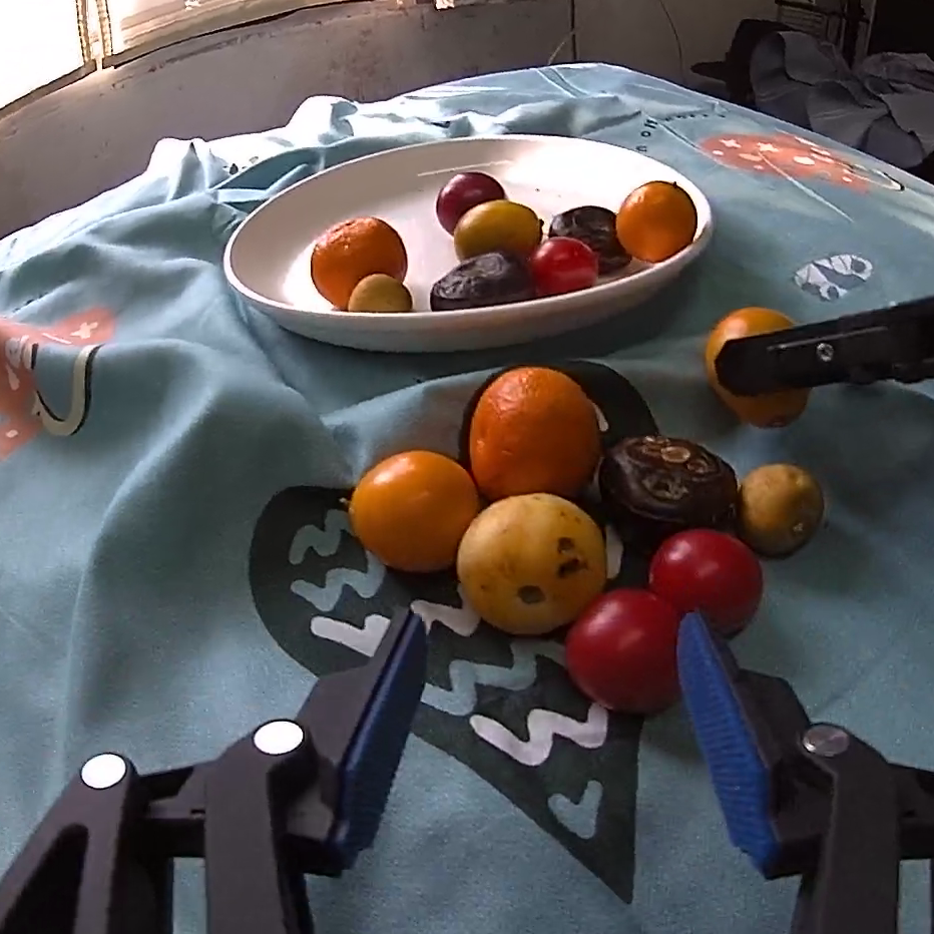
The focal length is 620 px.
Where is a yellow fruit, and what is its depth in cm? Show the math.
Pixel: (533, 562)
Edge pixels: (479, 617), (582, 510)
Apparent span = √((582 - 479)² + (617 - 510)²) = 149 px
Real span ≈ 3.8 cm
Distance = focal length · real span / apparent span = 620 · 3.8 / 149 = 15.8 cm
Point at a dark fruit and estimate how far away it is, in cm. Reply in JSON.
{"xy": [666, 480], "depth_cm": 17.5}
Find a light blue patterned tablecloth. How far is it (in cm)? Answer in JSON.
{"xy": [50, 580], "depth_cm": 16.5}
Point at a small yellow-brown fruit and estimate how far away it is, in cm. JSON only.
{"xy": [782, 510], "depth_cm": 17.0}
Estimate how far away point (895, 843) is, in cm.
5.2
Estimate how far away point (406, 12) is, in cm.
88.9
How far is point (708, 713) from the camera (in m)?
0.095
